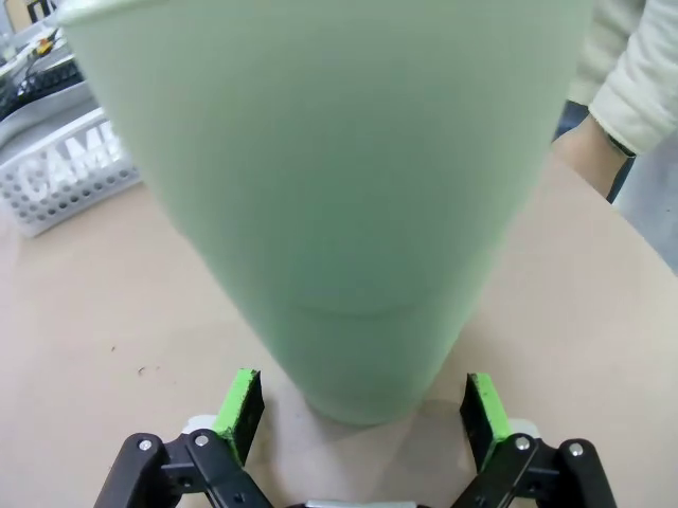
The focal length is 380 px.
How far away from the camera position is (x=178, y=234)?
0.757ft

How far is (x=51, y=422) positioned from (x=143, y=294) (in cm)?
9.6

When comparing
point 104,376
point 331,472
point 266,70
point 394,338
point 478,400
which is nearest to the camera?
point 266,70

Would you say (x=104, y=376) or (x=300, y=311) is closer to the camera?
(x=300, y=311)

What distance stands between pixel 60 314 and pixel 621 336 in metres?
0.328

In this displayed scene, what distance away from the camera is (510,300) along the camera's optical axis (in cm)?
18.0

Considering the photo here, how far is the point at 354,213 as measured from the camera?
0.060 metres

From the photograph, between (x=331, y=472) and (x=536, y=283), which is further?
(x=536, y=283)

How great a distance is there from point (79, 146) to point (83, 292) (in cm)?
10.9

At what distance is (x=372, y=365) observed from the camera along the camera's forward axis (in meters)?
0.090

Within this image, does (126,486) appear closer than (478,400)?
Yes

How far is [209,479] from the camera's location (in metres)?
0.078

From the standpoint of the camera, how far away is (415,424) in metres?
0.148

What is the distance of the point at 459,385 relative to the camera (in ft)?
0.515

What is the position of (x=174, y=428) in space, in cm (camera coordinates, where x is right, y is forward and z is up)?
(-7.6, 15.4, -7.7)

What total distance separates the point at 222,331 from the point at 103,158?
0.577 feet

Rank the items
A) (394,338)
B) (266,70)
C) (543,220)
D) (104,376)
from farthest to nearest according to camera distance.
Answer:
(543,220) → (104,376) → (394,338) → (266,70)

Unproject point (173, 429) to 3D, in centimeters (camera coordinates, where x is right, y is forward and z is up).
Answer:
(-7.7, 15.4, -7.7)

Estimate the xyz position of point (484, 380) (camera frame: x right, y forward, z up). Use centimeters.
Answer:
(5.0, 12.1, -4.1)

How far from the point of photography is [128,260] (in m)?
0.221

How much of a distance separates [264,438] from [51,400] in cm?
13.2

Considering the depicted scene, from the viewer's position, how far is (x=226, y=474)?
8.0cm

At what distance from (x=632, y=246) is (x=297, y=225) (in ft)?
0.762
